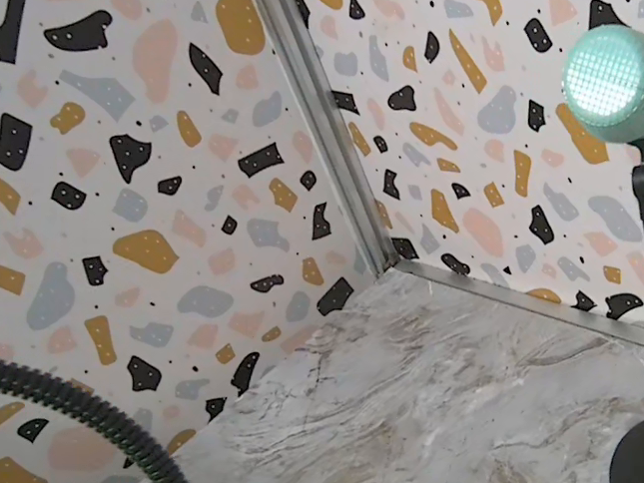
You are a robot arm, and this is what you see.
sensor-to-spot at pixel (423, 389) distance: 685 mm
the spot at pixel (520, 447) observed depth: 565 mm
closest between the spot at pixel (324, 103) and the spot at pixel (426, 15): the spot at pixel (426, 15)
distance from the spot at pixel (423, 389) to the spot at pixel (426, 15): 341 mm
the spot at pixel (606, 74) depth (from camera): 267 mm
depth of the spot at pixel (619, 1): 512 mm
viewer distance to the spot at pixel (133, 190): 804 mm
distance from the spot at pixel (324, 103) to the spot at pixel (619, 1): 423 mm
